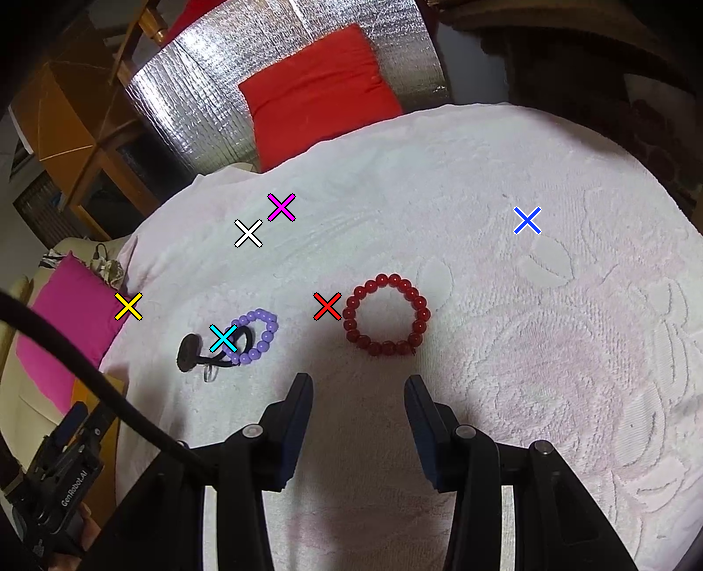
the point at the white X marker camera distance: 35.6 centimetres.
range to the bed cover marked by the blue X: 18.6 centimetres.
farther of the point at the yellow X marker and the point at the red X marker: The point at the yellow X marker.
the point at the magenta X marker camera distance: 36.0 centimetres.
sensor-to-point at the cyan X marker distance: 24.5 centimetres.
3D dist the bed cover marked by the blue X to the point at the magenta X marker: 31.5 centimetres.
